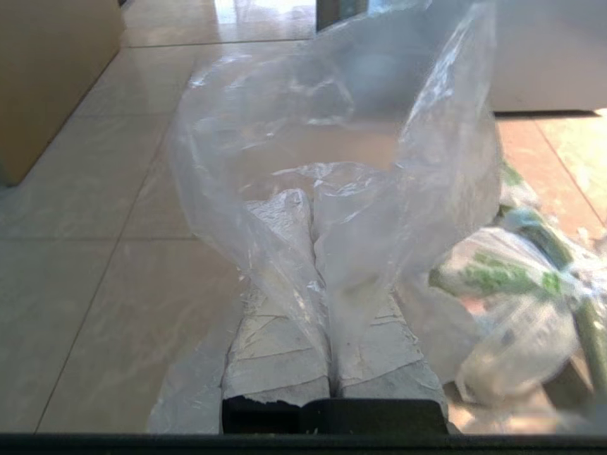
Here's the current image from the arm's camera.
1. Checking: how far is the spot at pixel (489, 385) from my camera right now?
Around 715 mm.
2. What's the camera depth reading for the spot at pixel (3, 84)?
Around 1134 mm.
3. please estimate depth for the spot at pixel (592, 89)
Around 1333 mm.
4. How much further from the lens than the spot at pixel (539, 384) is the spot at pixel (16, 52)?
Around 406 mm.
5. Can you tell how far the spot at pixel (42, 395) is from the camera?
Around 754 mm.
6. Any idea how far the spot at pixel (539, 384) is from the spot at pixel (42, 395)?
Around 943 mm.
